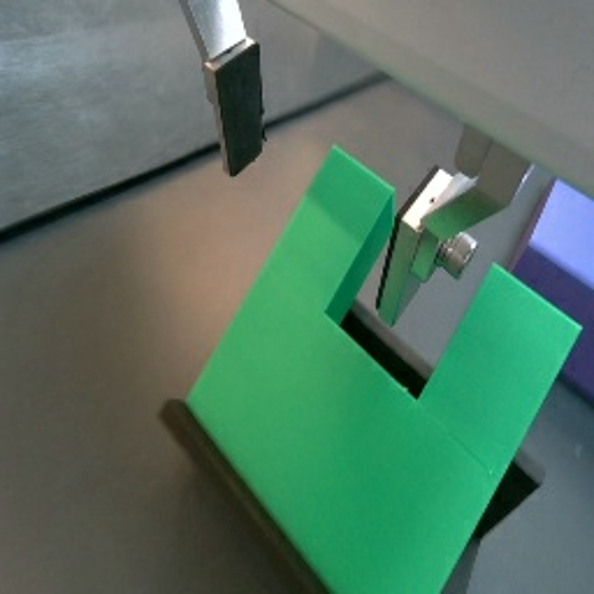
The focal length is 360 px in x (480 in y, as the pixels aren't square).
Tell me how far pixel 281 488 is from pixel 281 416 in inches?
0.73

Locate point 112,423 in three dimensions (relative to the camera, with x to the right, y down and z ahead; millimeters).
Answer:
(-82, 44, 166)

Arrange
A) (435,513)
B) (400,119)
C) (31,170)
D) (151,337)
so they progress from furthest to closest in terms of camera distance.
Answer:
(400,119) > (31,170) > (151,337) > (435,513)

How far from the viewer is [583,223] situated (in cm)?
24.6

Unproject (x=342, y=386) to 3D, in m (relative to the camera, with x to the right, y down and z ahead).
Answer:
(0.018, 0.024, 0.129)

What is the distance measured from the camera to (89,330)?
19.1 centimetres

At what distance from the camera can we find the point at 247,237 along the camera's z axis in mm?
257

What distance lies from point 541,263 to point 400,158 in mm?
182

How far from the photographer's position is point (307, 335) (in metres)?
0.136

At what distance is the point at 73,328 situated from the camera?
18.9 cm

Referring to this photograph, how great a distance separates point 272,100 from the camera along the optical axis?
352 mm

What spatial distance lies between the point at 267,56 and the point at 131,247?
21.2 centimetres

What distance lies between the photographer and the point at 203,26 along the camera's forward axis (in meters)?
0.121

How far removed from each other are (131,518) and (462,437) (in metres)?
0.128

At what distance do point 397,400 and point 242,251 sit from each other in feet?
0.495

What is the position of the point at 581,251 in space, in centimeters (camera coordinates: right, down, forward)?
(18.1, -2.1, 22.4)

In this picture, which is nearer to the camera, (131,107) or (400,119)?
(131,107)

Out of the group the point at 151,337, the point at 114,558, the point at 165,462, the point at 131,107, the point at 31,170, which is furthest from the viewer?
the point at 131,107

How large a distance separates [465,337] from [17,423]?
0.608 ft

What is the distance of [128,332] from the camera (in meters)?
0.194

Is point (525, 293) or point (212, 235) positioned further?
point (212, 235)

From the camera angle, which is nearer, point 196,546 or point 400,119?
point 196,546

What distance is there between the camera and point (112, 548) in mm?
139
